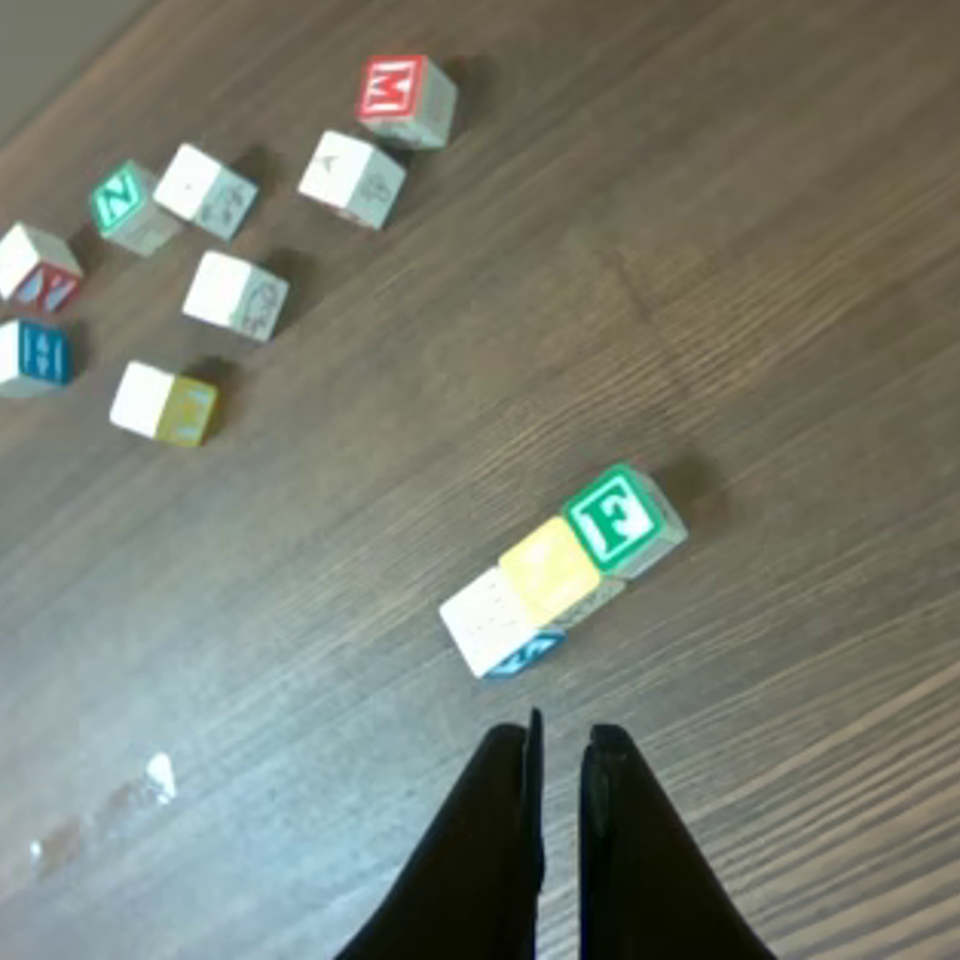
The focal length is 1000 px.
Edge to edge, how wide is the yellow cube located at (557, 582)?
A) 61 millimeters B) 29 millimeters
B
Hey, which is nearer the camera, the pale whitish wooden letter cube located at (356, 178) or the yellow cube located at (557, 582)?
A) the yellow cube B) the pale whitish wooden letter cube
A
Judging by the image, how wide do you think the pale whitish wooden letter cube located at (356, 178) is?
A) 61 millimeters B) 40 millimeters
B
